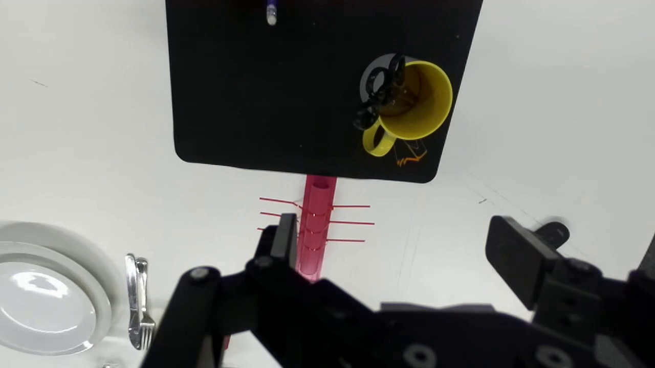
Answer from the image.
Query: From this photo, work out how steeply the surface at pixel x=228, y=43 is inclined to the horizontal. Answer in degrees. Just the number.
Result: 1
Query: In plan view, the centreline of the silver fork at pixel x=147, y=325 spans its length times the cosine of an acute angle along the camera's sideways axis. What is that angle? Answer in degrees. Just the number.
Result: 81
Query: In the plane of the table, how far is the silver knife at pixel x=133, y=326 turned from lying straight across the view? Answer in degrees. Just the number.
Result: 79
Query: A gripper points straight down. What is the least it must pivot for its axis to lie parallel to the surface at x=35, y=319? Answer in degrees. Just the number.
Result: 89
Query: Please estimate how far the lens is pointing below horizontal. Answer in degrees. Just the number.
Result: 65
